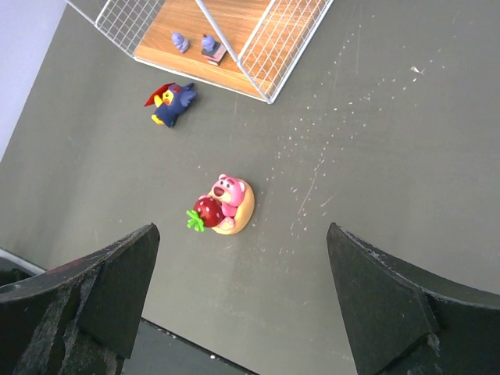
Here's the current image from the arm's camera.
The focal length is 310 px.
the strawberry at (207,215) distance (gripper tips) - 15.2 cm
